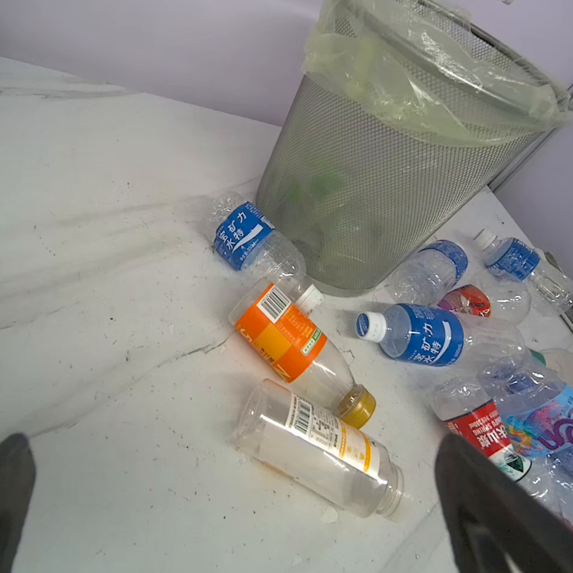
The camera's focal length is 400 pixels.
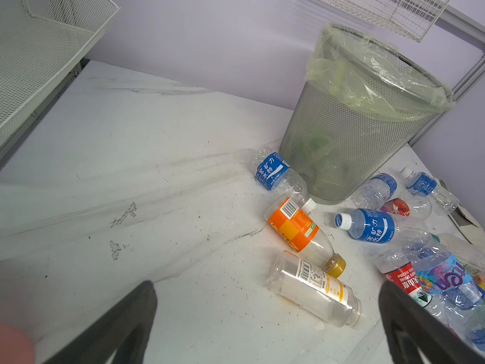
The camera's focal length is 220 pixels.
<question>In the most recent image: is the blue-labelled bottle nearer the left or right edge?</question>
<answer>right</answer>
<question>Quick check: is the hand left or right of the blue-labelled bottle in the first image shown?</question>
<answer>left</answer>
